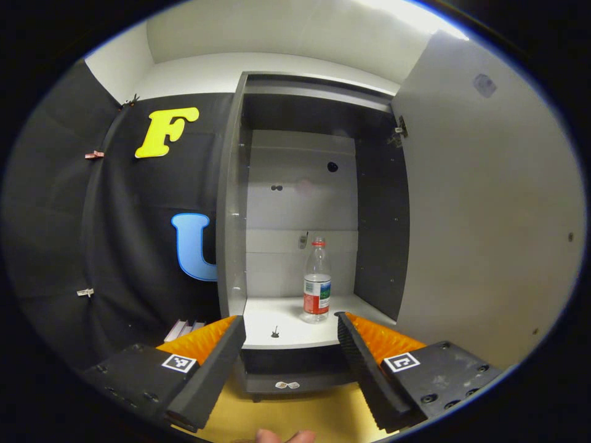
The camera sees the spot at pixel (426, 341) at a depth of 23.9 cm.
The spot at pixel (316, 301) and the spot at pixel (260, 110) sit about 54.8 cm from each other.
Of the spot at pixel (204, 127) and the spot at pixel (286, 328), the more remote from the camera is the spot at pixel (204, 127).
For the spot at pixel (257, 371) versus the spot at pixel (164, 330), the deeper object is the spot at pixel (164, 330).
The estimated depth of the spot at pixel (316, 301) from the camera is 40.6 cm.
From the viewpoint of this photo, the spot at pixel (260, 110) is 42.9 cm away.
